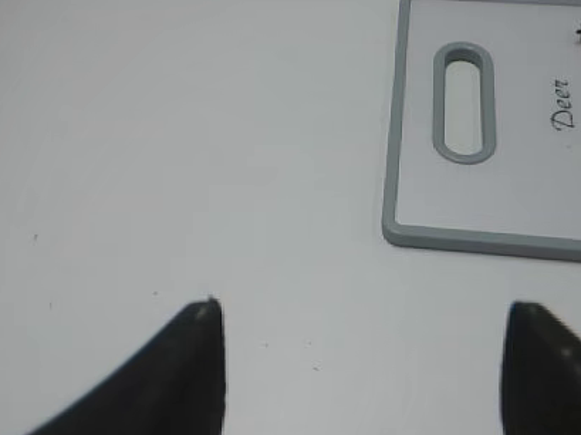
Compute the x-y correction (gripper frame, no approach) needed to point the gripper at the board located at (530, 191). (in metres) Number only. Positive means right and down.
0.104, 0.087
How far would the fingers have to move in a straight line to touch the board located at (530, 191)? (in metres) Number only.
0.317
